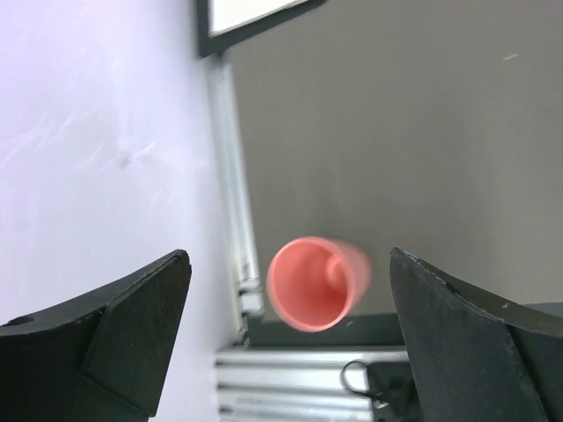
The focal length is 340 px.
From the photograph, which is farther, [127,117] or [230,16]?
[230,16]

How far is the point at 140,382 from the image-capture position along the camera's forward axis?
0.101 m

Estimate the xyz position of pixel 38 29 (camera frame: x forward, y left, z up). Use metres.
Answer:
(0.346, 0.252, 0.185)

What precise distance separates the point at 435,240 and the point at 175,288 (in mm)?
287

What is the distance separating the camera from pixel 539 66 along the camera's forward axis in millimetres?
307

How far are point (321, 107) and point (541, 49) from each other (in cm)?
21.5

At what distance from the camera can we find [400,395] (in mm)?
246

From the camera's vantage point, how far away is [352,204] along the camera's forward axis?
1.268ft

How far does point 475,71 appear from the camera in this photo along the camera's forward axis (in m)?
0.331

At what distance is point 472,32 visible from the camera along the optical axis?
33.4 cm

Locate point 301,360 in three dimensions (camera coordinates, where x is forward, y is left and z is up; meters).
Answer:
(0.409, -0.018, -0.178)

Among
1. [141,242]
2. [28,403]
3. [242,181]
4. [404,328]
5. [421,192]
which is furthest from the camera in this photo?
[242,181]

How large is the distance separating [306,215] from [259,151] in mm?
109

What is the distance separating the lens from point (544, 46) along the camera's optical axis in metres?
0.305

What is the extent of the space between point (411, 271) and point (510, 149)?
0.876 ft

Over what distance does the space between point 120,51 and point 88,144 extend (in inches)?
5.57

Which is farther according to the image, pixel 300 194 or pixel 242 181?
pixel 242 181

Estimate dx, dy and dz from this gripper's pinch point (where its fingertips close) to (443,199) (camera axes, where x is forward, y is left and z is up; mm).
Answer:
(192, -156, 32)

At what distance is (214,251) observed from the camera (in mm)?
512

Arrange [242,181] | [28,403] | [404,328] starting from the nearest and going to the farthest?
[28,403] → [404,328] → [242,181]

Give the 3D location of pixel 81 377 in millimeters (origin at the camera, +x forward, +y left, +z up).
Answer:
(74, 44, -36)

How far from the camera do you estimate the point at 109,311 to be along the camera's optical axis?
0.278 ft

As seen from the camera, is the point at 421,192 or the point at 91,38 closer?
the point at 421,192

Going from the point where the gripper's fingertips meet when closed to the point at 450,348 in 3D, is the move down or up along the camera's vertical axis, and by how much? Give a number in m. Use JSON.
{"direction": "down", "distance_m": 0.017}

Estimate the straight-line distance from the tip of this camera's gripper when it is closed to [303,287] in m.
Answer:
0.204

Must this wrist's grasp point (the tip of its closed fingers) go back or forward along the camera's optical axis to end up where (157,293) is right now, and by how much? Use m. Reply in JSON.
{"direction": "back", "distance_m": 0.036}

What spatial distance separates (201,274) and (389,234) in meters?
0.264
